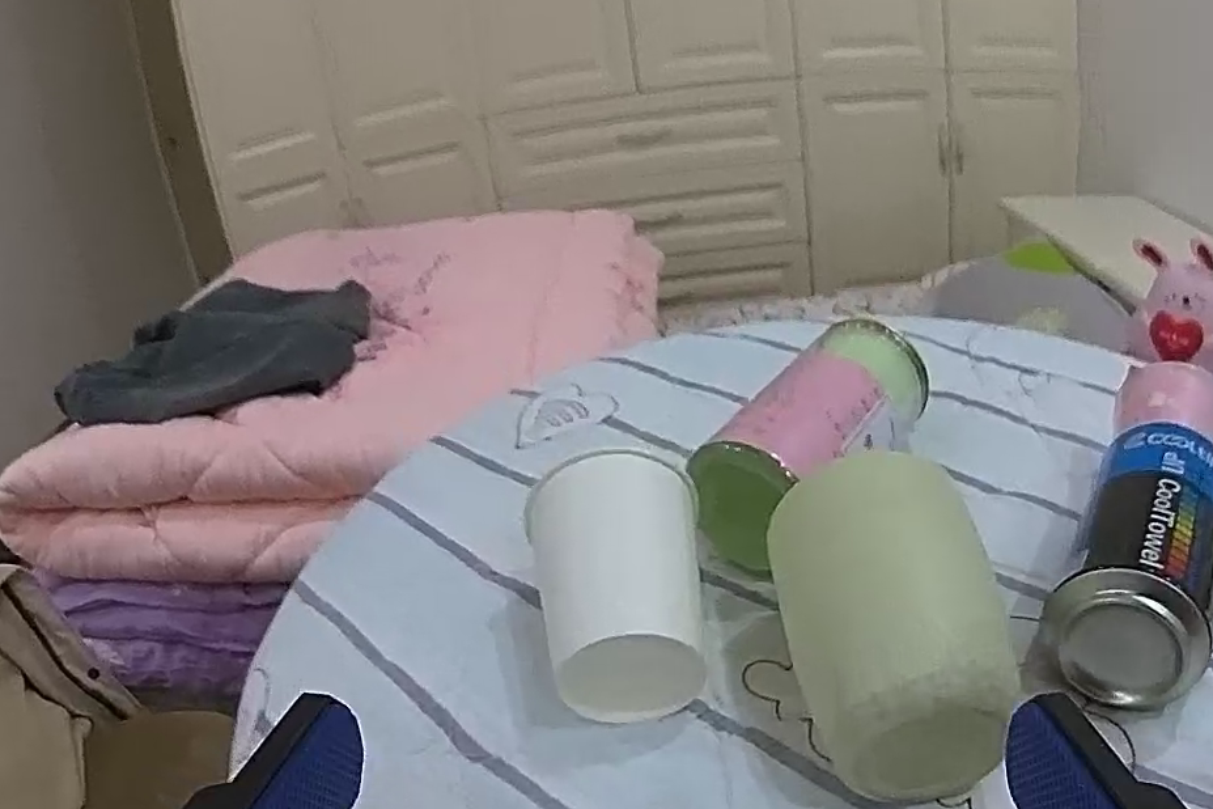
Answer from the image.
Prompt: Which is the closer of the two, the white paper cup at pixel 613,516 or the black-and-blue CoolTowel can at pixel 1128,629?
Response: The black-and-blue CoolTowel can

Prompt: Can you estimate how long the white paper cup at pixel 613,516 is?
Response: Approximately 101 millimetres

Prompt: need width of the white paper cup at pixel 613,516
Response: Approximately 56 millimetres

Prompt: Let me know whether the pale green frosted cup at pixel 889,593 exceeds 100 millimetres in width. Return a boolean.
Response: False

